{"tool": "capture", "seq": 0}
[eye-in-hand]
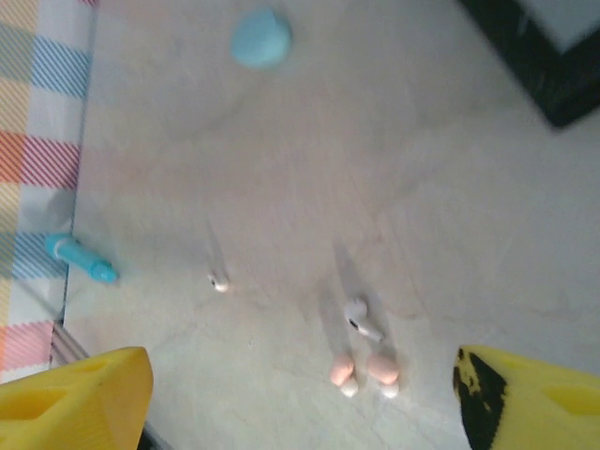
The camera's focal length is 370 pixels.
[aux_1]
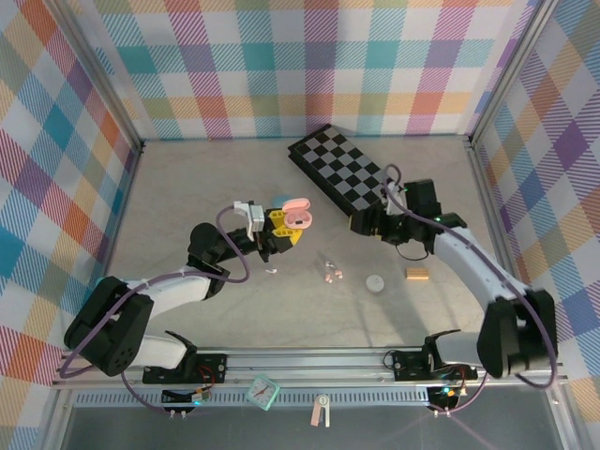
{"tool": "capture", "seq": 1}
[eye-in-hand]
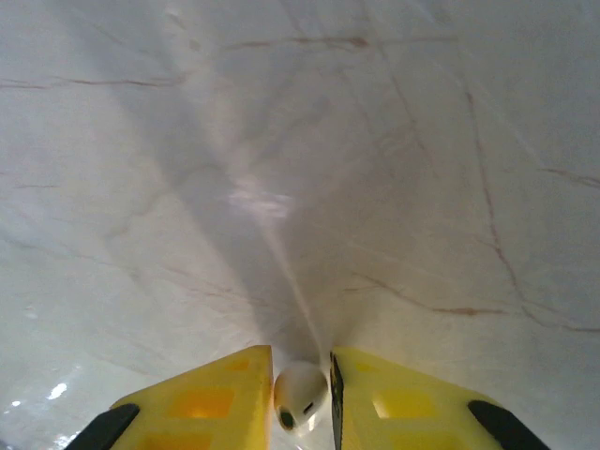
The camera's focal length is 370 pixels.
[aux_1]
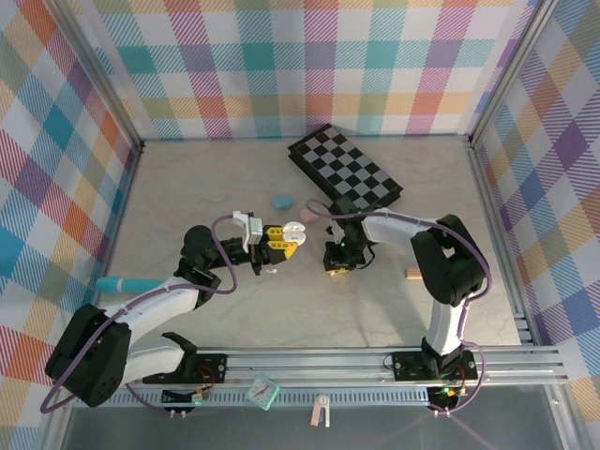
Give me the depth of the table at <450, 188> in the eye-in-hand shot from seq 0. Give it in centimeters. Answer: About 21.8 cm from the camera.
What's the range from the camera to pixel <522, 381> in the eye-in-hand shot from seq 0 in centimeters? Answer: Somewhere near 6.9 cm.
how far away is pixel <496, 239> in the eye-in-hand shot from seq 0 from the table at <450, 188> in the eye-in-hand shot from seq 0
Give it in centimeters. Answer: About 3.9 cm.
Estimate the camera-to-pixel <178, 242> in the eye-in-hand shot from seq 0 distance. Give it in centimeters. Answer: Close to 42.1 cm.
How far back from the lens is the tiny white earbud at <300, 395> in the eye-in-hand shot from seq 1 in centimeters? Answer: Around 8.6 cm.
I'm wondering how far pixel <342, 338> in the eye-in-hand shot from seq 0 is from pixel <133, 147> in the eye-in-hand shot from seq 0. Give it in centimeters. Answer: 40.8 cm
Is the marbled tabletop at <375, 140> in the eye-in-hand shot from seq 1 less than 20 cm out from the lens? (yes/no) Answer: yes
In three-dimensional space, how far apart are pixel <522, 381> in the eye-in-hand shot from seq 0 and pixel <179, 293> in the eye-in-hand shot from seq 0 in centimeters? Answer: About 39.1 cm.
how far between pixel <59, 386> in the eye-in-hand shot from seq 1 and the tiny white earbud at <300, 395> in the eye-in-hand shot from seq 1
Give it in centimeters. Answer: Estimated: 14.5 cm.
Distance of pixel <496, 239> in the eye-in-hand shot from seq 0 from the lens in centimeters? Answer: About 20.0 cm.
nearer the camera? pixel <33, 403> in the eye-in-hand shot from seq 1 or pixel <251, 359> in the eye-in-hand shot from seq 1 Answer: Pixel <251, 359> in the eye-in-hand shot from seq 1 is closer to the camera.
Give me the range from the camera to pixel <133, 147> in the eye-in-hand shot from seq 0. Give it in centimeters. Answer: Roughly 51.4 cm.
